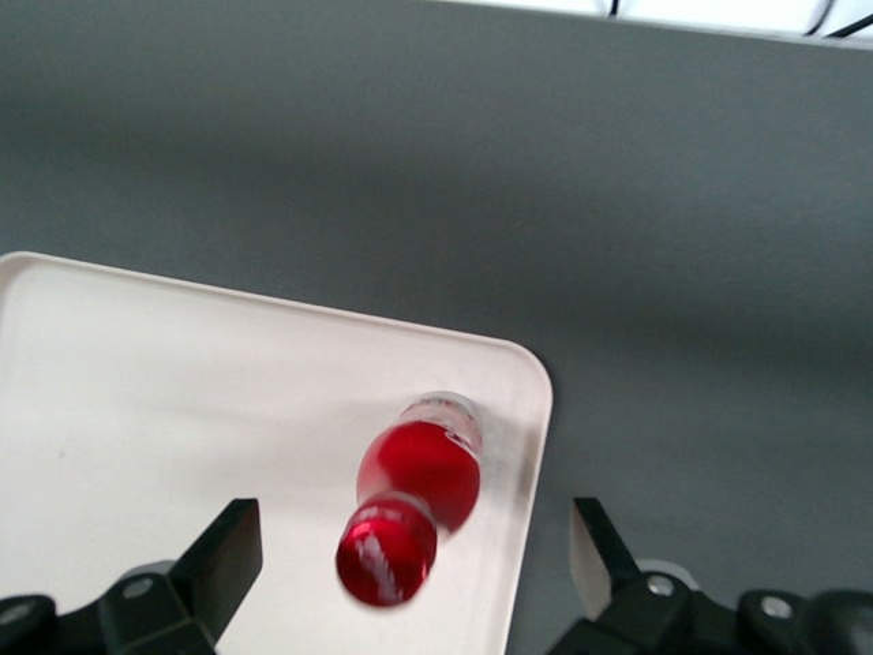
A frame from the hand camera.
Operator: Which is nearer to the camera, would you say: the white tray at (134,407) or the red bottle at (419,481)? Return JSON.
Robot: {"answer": "red bottle"}
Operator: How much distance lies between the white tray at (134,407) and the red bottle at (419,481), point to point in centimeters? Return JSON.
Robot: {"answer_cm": 23.5}
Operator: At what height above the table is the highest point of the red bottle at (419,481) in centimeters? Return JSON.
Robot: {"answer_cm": 17.3}
